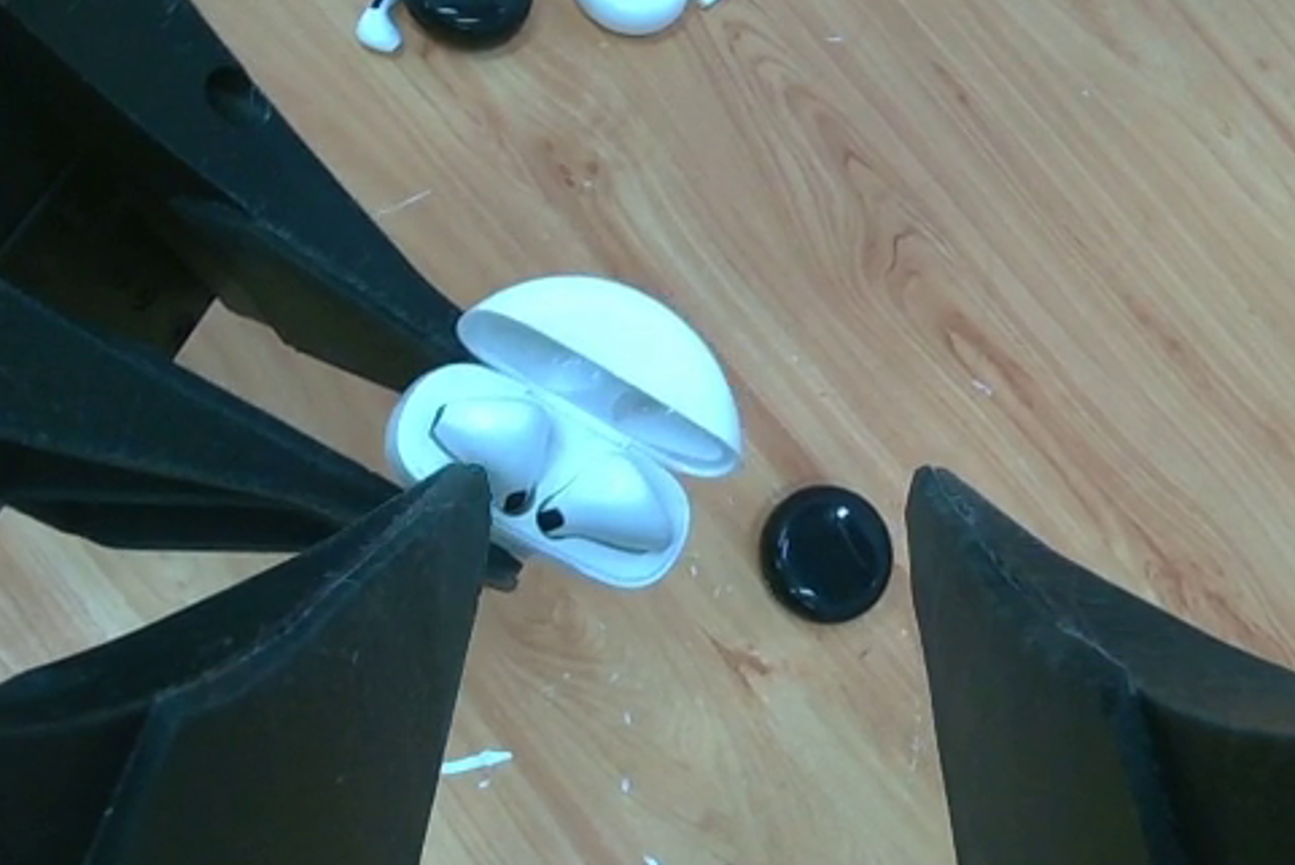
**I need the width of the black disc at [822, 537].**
0.048 m.

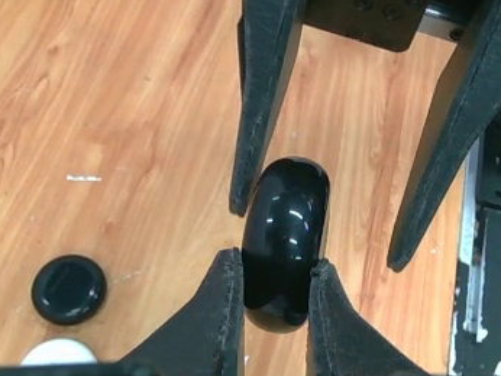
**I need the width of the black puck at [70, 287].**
0.048 m.

